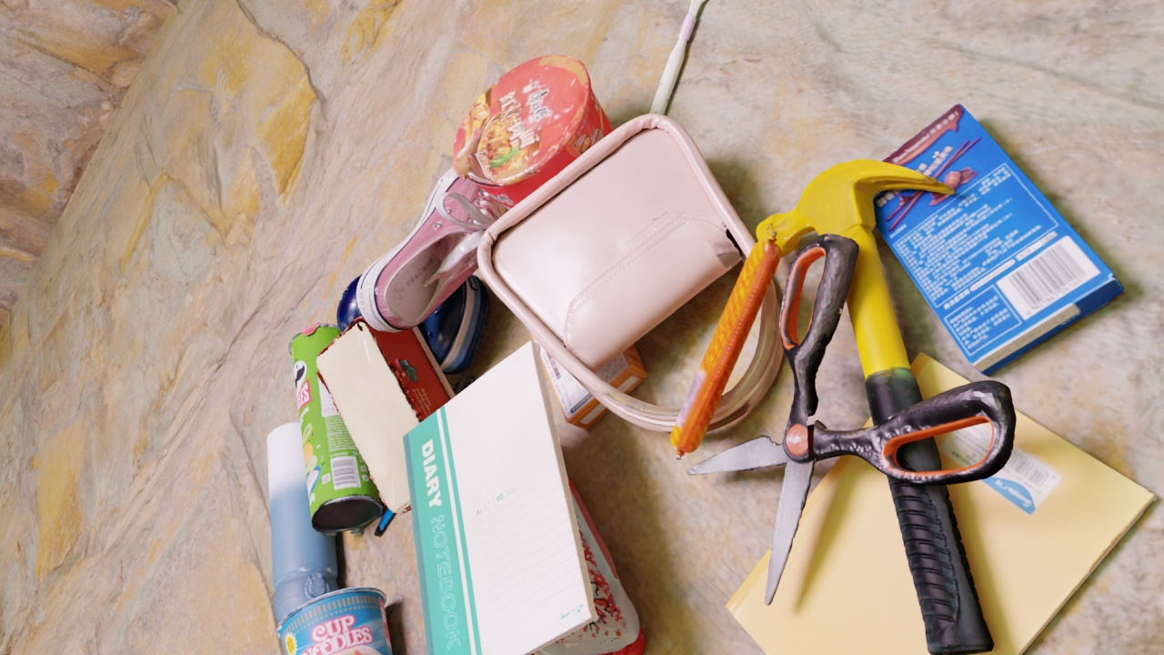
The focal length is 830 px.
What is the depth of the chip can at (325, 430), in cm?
88.3
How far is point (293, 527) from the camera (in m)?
0.831
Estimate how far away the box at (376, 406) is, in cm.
74.8
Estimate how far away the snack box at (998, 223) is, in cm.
50.4
